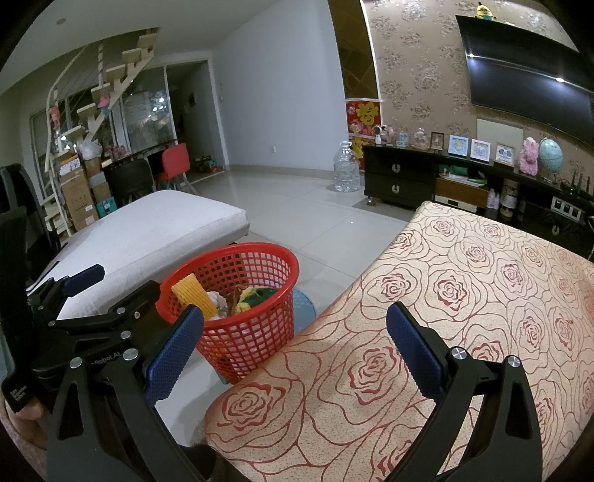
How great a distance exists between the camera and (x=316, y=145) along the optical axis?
2232mm

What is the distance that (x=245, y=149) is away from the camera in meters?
3.150

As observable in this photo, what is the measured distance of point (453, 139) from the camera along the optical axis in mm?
1015

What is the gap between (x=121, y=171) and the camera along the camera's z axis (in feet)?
5.749

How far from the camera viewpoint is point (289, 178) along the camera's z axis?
2481mm

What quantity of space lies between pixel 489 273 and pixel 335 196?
1.601 meters

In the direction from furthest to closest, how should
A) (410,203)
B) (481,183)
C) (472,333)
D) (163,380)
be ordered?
(410,203) > (481,183) > (472,333) > (163,380)

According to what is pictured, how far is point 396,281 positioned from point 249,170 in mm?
3228

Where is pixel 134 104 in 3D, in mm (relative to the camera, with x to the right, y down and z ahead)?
(-2371, -2067, 2276)

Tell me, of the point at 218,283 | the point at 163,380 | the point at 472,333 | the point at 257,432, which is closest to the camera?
the point at 163,380

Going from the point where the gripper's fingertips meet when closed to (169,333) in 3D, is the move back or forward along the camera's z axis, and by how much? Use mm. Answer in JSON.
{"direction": "back", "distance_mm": 50}

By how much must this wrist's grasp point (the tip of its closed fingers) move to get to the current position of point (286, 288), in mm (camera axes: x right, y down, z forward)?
(-11, 13, 126)

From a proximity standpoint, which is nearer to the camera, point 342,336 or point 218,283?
point 342,336

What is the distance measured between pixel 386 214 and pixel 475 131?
0.954 meters

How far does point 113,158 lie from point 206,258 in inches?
108.32

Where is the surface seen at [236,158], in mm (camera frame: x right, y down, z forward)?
(-933, -1371, 3408)

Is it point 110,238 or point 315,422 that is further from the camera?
point 110,238

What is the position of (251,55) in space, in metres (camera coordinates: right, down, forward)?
(-0.562, -2.418, 2.150)

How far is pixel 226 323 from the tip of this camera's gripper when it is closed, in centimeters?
11.8

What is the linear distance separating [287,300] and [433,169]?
130.7 centimetres

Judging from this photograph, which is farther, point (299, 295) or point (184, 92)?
point (184, 92)

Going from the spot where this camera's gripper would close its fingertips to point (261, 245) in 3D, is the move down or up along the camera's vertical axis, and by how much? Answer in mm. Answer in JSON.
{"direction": "up", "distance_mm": 34}

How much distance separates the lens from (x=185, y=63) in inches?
98.70

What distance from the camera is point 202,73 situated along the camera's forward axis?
2.936 m

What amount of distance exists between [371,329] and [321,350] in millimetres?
72

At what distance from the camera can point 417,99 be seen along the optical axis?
1.296 metres

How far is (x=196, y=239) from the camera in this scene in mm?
564
